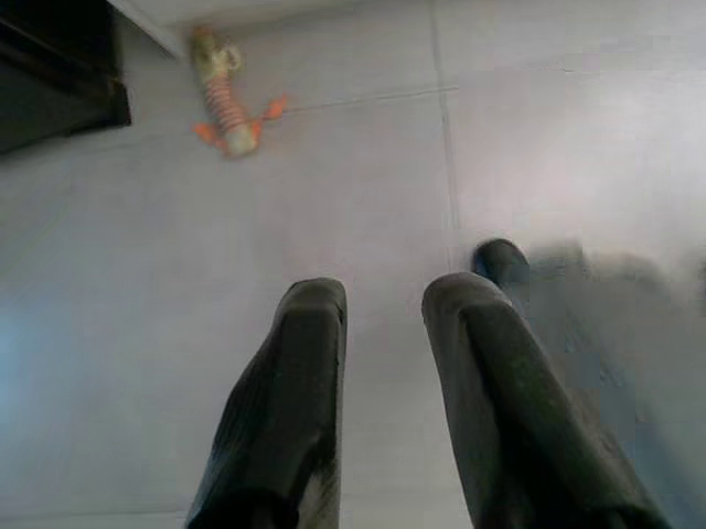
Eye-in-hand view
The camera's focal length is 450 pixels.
[request] What's the camera's distance to point column 301, row 247?
[reply] 64.1 cm.
[request] Point column 431, row 328 — depth?
[reply] 9.3 cm.
[request] How far back from the lens is point column 253, row 180?
[reply] 64.2 cm.
[request] distance from camera to point column 642, row 122?
[reply] 57.9 cm.
[request] what is distance of point column 475, row 183 to the camera
[reply] 60.7 cm.
[request] Please tell me the depth of point column 381, row 214 as seen from the camera.
[reply] 62.5 cm.
